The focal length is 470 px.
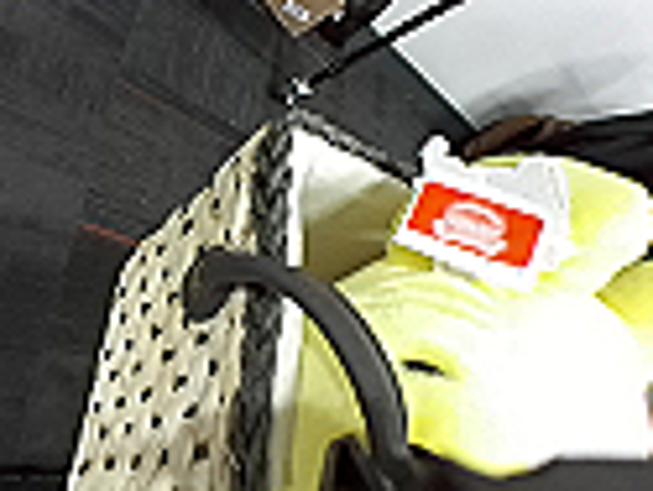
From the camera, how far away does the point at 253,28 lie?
1200mm

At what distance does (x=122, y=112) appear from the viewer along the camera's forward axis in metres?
0.871

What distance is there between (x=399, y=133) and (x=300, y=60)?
517mm

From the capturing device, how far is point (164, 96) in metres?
0.951

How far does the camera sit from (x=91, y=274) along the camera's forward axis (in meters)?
0.766

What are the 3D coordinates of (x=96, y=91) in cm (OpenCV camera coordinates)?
(-42.5, -28.6, 83.5)

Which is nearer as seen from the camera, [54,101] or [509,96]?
[54,101]

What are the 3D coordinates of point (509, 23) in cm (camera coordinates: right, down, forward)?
(55.0, -67.4, 149.6)

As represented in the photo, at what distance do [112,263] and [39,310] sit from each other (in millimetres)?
147

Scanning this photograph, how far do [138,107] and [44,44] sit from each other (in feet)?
0.616

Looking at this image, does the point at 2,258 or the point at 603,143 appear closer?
the point at 2,258

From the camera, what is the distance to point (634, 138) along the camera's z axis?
56.57 inches

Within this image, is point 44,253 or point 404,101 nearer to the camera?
point 44,253

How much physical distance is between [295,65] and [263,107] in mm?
202

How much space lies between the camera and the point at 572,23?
1.486 metres

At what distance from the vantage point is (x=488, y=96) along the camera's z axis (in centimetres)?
177.1

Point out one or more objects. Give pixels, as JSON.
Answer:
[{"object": "basket", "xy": [180, 378]}, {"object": "dark curved handle", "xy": [357, 336]}, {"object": "yellow plush toy", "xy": [504, 368]}, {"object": "red label", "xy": [477, 221]}]

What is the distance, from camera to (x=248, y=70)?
3.814 ft
